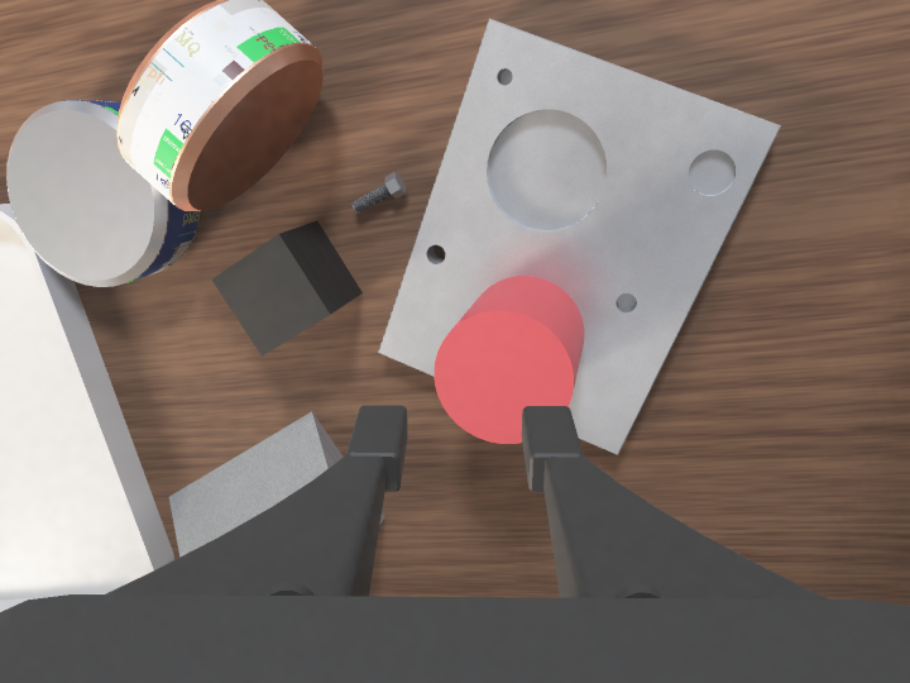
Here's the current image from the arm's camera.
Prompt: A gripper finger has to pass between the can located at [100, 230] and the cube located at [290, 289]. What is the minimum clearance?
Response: ~32 mm

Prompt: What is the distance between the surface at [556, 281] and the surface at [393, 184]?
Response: ~84 mm

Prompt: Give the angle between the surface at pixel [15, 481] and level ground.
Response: ~0°

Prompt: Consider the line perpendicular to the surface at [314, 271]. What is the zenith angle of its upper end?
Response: ~90°

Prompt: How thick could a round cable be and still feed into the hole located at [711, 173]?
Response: ~18 mm

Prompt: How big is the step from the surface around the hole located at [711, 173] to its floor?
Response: ~3 mm

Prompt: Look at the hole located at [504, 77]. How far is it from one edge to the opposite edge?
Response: ~6 mm

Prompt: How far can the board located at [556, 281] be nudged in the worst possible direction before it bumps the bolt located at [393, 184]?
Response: ~13 mm

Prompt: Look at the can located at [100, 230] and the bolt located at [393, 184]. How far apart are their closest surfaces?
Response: ~78 mm

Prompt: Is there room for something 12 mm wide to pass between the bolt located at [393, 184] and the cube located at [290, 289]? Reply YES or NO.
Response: YES

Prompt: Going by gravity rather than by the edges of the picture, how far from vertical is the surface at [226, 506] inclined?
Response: ~57°

